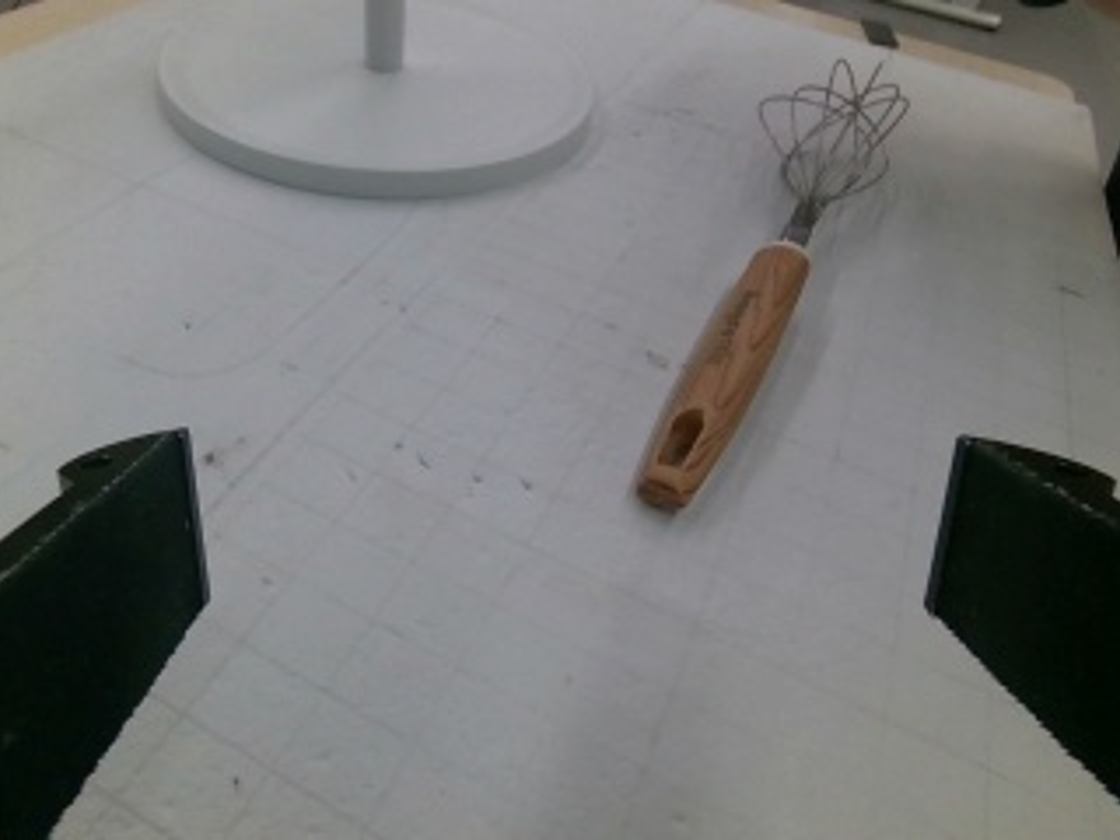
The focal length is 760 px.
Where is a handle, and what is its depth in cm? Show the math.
Location: (733, 351)
Edge pixels: (688, 358), (753, 390)
Span in pixels = sqrt((753 - 688)**2 + (390 - 358)**2) = 72 px
Real span ~ 2.3 cm
Depth = focal length * real span / span in pixels = 760 * 2.3 / 72 = 24.3 cm
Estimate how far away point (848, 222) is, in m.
0.343
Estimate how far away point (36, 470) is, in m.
0.205
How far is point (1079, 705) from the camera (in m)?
0.063
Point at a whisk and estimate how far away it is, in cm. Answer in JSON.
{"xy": [831, 120], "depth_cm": 41.6}
